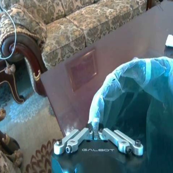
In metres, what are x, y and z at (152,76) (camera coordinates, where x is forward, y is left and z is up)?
(0.240, -0.138, 0.016)

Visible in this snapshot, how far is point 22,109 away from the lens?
1495 mm

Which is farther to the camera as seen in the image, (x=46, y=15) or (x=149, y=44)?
(x=46, y=15)

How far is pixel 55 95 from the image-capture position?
78.9 cm

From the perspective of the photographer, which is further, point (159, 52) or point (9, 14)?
point (9, 14)

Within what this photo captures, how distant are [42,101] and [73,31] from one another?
766 mm

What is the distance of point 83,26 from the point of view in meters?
1.496

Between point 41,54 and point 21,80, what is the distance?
2.257 feet

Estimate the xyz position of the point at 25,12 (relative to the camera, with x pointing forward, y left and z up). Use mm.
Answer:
(1272, 663, 600)

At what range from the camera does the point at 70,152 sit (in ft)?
0.434

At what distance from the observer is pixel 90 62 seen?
36.93 inches

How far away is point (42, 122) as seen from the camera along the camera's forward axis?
4.366ft

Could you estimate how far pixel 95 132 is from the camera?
0.580ft

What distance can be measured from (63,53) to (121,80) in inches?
48.89

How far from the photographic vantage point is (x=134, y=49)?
3.092 ft

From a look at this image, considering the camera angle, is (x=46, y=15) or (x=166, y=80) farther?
(x=46, y=15)

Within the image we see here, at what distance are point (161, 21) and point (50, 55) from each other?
1179mm
